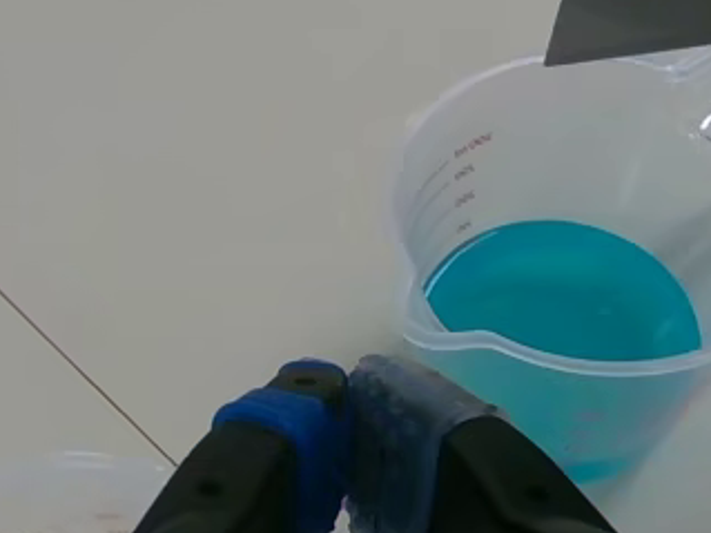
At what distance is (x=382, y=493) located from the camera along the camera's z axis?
0.385 ft

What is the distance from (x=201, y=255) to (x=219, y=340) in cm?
3.8

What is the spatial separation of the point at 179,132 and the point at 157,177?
24 millimetres

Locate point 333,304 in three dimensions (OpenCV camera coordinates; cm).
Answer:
(-0.8, 1.3, 30.2)

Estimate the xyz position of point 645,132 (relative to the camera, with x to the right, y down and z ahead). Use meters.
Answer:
(0.077, -0.035, 0.247)

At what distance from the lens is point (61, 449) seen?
0.903ft

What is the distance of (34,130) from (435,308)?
0.196 metres

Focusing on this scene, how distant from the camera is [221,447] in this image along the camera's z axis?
100mm

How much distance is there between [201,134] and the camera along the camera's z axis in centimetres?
35.2

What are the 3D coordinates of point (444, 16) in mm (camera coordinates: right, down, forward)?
(36, -102, 381)

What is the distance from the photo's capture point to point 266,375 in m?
0.287

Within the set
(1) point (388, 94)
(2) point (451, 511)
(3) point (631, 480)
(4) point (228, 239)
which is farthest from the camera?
(1) point (388, 94)

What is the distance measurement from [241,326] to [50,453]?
3.02 inches

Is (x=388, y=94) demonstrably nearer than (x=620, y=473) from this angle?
No

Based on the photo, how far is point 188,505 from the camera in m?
0.087

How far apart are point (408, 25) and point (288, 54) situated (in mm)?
51

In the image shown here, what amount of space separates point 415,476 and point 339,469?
19mm

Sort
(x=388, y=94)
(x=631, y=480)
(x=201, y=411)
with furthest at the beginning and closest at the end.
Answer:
1. (x=388, y=94)
2. (x=201, y=411)
3. (x=631, y=480)

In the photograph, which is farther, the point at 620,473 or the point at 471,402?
the point at 620,473

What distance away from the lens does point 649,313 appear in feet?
0.873

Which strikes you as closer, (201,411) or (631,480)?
(631,480)

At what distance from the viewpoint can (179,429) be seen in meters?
0.277

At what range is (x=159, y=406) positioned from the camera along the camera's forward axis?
28.2 centimetres
